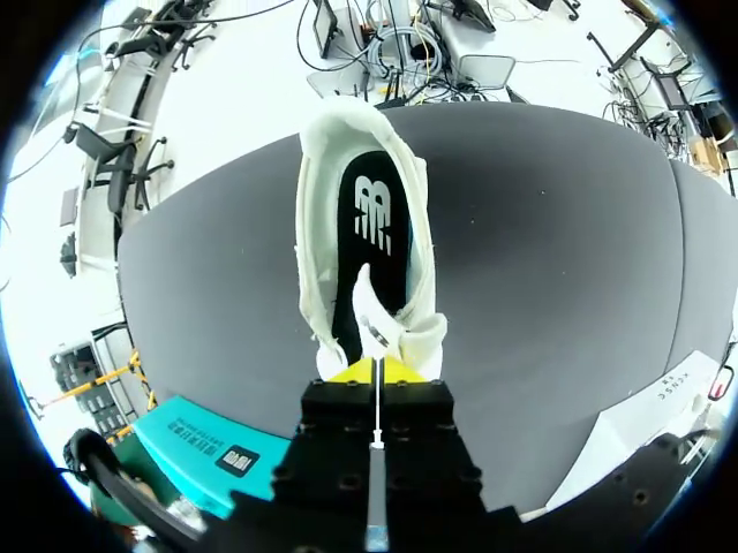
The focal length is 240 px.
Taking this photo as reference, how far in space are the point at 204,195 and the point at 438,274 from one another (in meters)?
0.320

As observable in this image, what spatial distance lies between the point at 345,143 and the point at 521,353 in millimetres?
246

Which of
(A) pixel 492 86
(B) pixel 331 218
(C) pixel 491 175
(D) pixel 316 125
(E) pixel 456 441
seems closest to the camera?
(E) pixel 456 441

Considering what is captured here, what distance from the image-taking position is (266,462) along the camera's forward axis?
227mm

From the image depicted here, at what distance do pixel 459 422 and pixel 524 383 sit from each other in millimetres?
86

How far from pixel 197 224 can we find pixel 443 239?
1.057 ft

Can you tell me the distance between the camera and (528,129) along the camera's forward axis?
17.9 cm

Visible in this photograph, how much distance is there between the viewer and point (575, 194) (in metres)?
0.176

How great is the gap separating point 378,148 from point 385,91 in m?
0.892

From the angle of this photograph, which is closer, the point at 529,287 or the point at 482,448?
the point at 529,287

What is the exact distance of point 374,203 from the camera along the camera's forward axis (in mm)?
173

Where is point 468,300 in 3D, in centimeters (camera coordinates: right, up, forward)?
(8.8, -2.7, 21.3)

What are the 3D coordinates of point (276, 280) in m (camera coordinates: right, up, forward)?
(-0.108, -0.011, 0.253)

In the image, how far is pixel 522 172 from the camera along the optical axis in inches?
7.38

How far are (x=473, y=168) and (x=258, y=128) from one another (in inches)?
51.67

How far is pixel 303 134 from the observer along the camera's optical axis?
12.0 centimetres

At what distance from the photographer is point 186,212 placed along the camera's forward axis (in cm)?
28.0

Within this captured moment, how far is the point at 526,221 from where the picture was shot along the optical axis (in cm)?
19.3

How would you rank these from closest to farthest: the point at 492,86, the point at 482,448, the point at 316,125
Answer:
the point at 316,125 < the point at 482,448 < the point at 492,86

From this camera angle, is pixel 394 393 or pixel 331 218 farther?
pixel 331 218

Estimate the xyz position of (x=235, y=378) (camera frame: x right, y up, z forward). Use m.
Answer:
(-0.204, -0.159, 0.291)

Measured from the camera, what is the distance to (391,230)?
0.173 m

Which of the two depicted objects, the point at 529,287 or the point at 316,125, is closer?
the point at 316,125
